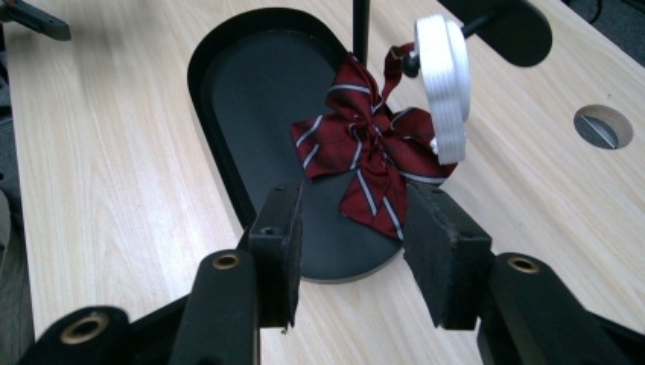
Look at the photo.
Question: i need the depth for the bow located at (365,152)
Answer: Approx. 29.6 centimeters.

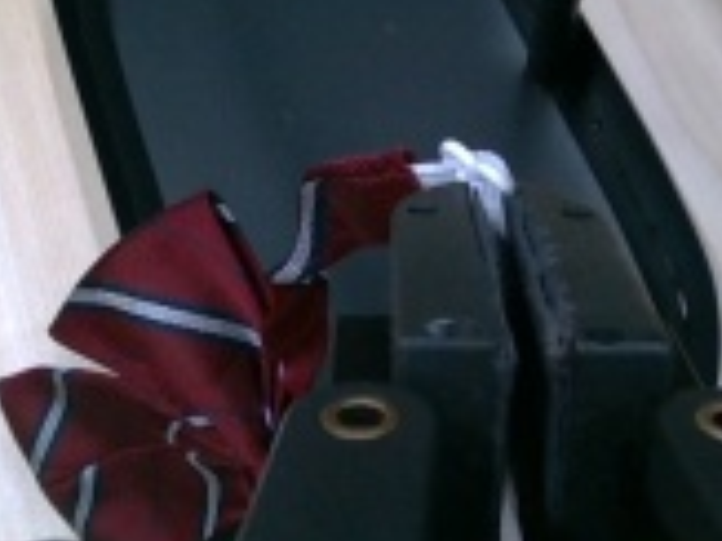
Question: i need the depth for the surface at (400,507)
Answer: Approx. 6.2 centimeters.

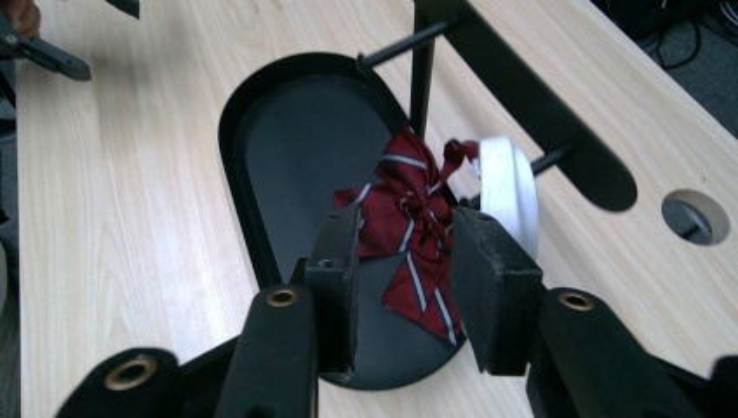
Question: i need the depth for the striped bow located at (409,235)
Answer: Approx. 29.5 centimeters.

